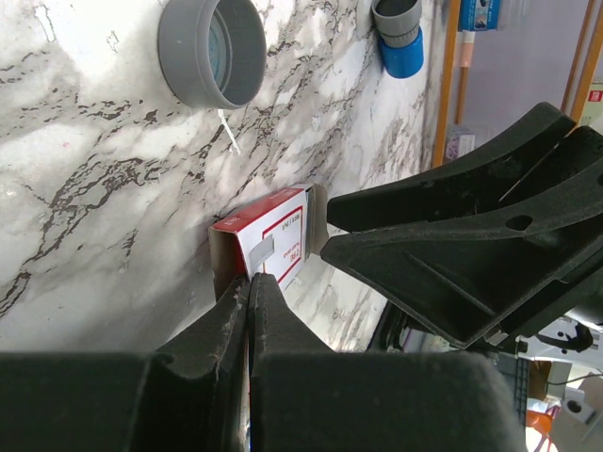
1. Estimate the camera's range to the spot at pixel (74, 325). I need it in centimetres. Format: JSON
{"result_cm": 10.0}
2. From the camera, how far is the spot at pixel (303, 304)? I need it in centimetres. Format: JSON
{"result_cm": 24.4}
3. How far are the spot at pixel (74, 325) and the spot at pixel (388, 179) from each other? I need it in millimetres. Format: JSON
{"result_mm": 323}
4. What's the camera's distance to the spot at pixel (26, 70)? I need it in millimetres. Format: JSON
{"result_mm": 80}
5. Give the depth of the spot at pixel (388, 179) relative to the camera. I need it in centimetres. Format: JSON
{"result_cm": 38.4}
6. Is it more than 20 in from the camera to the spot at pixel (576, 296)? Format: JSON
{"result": false}
